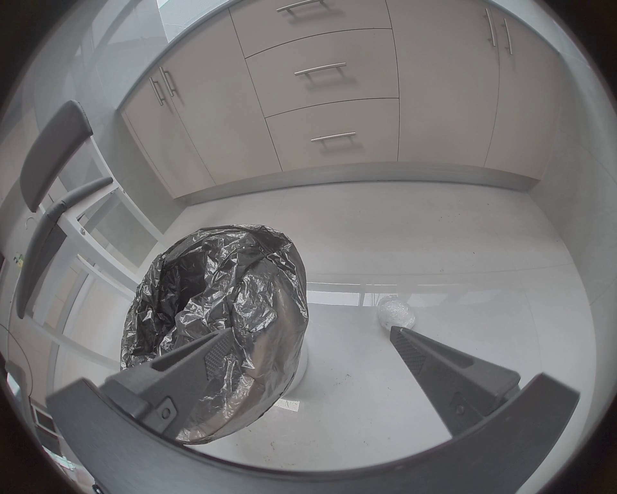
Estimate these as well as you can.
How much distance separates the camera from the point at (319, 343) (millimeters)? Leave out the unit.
317
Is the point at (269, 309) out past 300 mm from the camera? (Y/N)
N.
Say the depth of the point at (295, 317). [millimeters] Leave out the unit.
128
